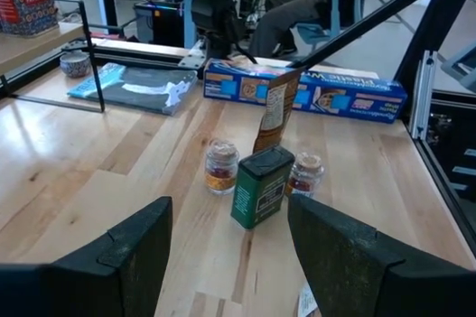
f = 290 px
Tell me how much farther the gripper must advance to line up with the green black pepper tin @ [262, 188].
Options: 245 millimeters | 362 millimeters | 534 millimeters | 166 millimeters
166 millimeters
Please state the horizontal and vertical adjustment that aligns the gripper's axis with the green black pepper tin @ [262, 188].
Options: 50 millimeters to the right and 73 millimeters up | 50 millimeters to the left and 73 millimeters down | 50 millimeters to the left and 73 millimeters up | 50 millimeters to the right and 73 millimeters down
50 millimeters to the right and 73 millimeters down
